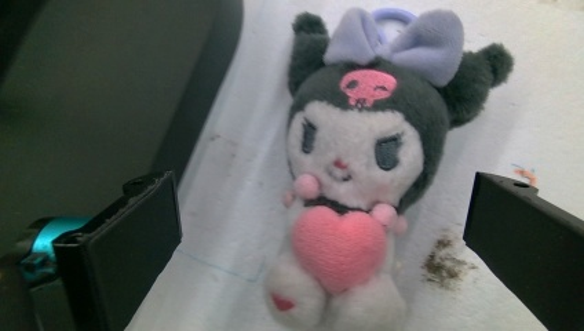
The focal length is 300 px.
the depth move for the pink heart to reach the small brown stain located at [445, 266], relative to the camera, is farther
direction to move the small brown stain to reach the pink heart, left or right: left
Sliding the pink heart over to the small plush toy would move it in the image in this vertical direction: up.
